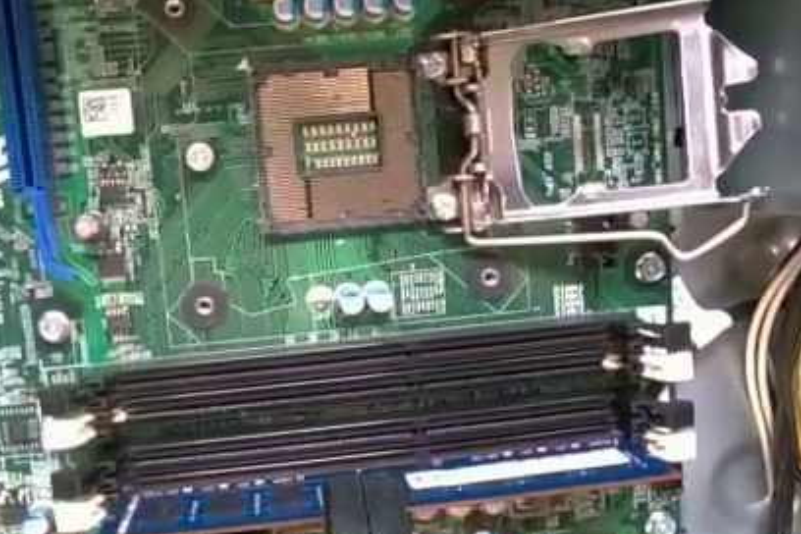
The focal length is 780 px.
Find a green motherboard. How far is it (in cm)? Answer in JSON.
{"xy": [169, 303], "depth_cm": 20.1}
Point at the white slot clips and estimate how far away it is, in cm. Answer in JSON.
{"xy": [668, 442], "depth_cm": 19.4}
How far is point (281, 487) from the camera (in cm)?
19.0
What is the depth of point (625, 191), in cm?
18.6
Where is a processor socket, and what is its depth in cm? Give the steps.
Location: (342, 144)
Edge pixels: (331, 66), (344, 228)
Apparent size = √((344 - 331)² + (228 - 66)²) = 163 px
Physical size ≈ 4.1 cm
Distance from the camera = focal length × physical size / apparent size = 780 × 4.1 / 163 = 19.6 cm
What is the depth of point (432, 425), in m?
0.20
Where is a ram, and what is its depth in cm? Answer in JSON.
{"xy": [216, 505], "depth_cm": 18.5}
